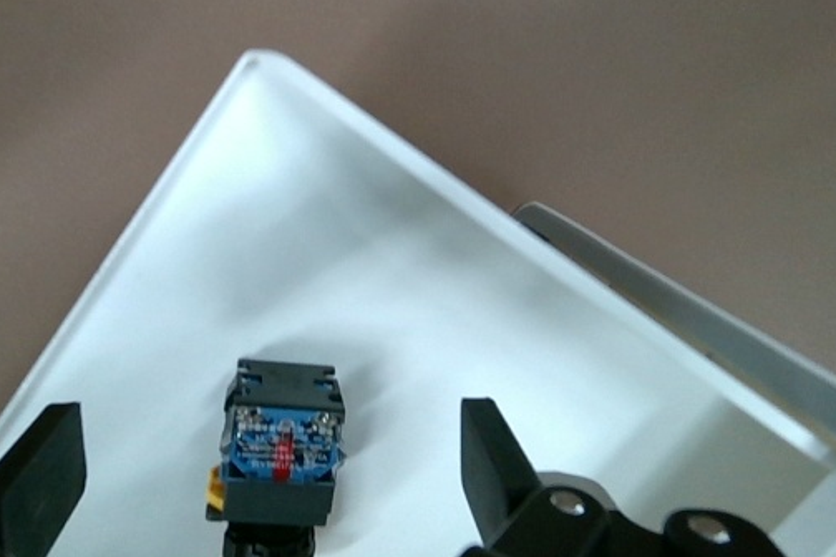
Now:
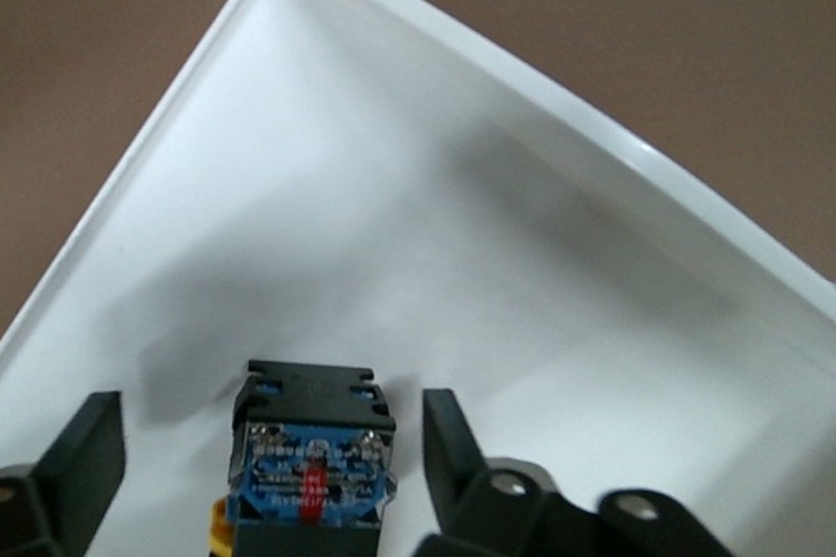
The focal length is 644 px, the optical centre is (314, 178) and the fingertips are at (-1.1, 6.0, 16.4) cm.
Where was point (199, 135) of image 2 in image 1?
[199, 191]
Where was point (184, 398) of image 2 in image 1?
[191, 387]
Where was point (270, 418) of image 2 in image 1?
[251, 403]
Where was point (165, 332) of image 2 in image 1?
[175, 337]
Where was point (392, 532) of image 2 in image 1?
[344, 490]
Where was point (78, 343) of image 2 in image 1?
[112, 344]
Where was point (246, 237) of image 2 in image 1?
[236, 268]
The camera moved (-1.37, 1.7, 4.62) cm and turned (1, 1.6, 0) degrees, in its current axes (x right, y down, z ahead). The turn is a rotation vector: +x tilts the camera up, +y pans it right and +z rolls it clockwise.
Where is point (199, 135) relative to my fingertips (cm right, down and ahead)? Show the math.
In image 1: (199, 191)
Lens distortion: small
With the camera's turn undone = (199, 191) rotated by (-1, -1.6, 0) degrees = (180, 202)
Disparity in y = 202 − 135 = 67 px
Pixels from centre = 202 − 178 = 24 px
Depth = (focal length × move down − pixels from centre × move ahead) ÷ disparity = (644 × 1.7 − 24 × 4.62) ÷ 67 = (1094.8 − 110.88) ÷ 67 = 983.92 ÷ 67 = 14.7 cm
Right of the camera = (x − centre x) × depth ÷ focal length = (199 − 314) × 14.7 ÷ 644 = -2.6 cm
Down from the camera = (y − centre y) × depth ÷ focal length = (135 − 178) × 14.7 ÷ 644 = -1.0 cm
Offset = (right, down, depth) − fingertips = (-2.6, -1.0, 14.7) − (-1.1, 6.0, 16.4) = (-1.5, -7.0, -1.7) cm
Would closing now pinch that exact spot? no
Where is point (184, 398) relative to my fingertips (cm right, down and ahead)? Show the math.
In image 1: (191, 387)
Lens distortion: small
With the camera's turn undone = (191, 387) rotated by (-1, -1.6, 0) degrees = (171, 401)
Disparity in x = 171 − 184 = -13 px
Pixels from centre = 171 − 314 = -143 px
Depth = (focal length × move right − pixels from centre × move ahead) ÷ disparity = (644 × (-1.37) − (-143) × 4.62) ÷ (-13) = (-882.28 − (-660.66)) ÷ (-13) = -221.62 ÷ (-13) = 17.0 cm
Right of the camera = (x − centre x) × depth ÷ focal length = (184 − 314) × 17.0 ÷ 644 = -3.4 cm
Down from the camera = (y − centre y) × depth ÷ focal length = (398 − 178) × 17.0 ÷ 644 = 5.8 cm
Offset = (right, down, depth) − fingertips = (-3.4, 5.8, 17.0) − (-1.1, 6.0, 16.4) = (-2.3, -0.2, 0.6) cm
Would closing now pinch that exact spot? maybe
